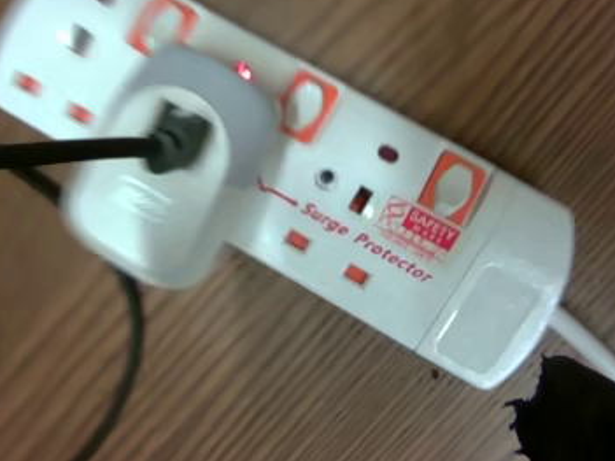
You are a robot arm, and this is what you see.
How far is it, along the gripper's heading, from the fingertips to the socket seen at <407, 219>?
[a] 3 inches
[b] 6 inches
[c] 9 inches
a
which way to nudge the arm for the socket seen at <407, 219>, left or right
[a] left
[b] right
b
